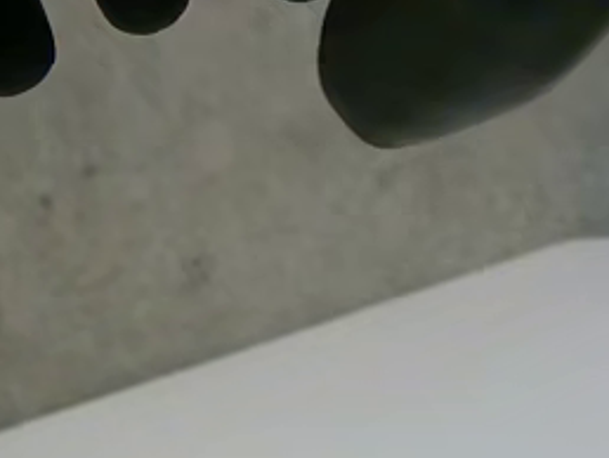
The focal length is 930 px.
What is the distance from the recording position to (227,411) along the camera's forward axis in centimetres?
64.3

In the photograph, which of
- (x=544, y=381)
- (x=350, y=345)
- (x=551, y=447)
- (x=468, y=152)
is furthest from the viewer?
(x=468, y=152)

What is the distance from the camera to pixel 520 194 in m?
0.940

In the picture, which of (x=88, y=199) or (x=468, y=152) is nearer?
(x=88, y=199)

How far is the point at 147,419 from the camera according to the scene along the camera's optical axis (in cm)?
64.7

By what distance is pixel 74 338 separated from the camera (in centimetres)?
68.2

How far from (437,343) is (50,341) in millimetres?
288

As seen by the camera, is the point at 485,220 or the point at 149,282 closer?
the point at 149,282

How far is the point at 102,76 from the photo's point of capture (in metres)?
0.672

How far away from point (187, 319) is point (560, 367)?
0.891ft

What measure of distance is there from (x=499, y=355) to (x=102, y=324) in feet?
0.940

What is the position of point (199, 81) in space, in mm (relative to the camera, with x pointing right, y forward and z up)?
(-83, 721, 116)

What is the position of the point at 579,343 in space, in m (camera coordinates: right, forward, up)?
(0.191, 0.700, -0.078)

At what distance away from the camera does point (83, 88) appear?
2.178 feet

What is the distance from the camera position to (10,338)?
2.140ft

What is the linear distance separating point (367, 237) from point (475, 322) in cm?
12.2

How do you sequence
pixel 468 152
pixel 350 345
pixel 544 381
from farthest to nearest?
1. pixel 468 152
2. pixel 350 345
3. pixel 544 381

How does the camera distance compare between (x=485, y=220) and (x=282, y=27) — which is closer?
(x=282, y=27)

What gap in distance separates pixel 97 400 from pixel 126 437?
0.274 ft

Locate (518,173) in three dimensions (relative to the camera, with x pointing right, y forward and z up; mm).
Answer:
(204, 936, 56)

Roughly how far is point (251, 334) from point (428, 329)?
0.460 ft

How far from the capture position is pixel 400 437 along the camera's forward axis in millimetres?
584

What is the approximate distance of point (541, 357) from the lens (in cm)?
68.2
